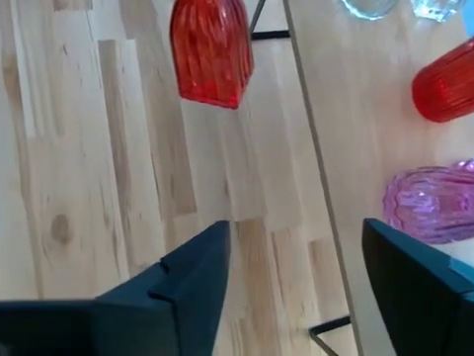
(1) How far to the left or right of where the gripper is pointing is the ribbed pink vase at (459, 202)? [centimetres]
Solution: Right 13.4 cm
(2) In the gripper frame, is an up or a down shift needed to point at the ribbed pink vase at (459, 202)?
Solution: Down
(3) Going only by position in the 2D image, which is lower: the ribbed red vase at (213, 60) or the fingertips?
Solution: The fingertips
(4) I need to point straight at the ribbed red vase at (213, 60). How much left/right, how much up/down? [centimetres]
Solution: Left 4.8 cm, up 5.4 cm
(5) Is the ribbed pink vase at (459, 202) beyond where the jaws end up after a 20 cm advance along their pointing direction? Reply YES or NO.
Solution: NO
